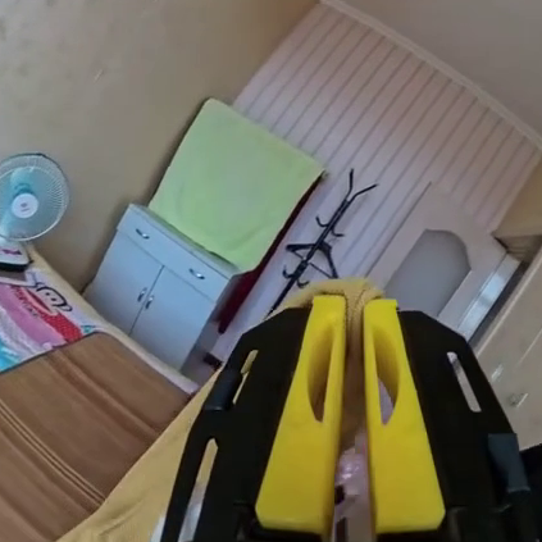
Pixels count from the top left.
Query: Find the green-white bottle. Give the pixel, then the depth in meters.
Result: No green-white bottle visible.
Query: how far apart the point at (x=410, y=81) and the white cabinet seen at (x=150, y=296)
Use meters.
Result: 2.60
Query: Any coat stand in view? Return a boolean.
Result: True
